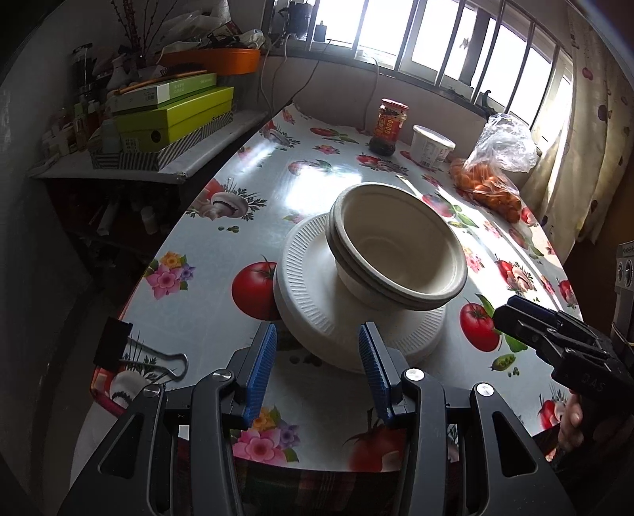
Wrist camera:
range to the spot at (x=480, y=278) (centimetres): 29.3
the spot at (x=379, y=283) observed depth (centimetres): 15.9
which farther the spot at (x=256, y=258) or the spot at (x=300, y=216): spot at (x=300, y=216)
the spot at (x=480, y=278) distance from the spot at (x=314, y=368) (centimetres): 27.0
the spot at (x=250, y=438) depth value (centimetres): 13.8
the spot at (x=286, y=226) depth value (centimetres): 28.9
point-to-point distance the spot at (x=300, y=216)–the spot at (x=286, y=226) (centimetres): 2.8
the spot at (x=314, y=368) distance to camera (centimetres): 18.4
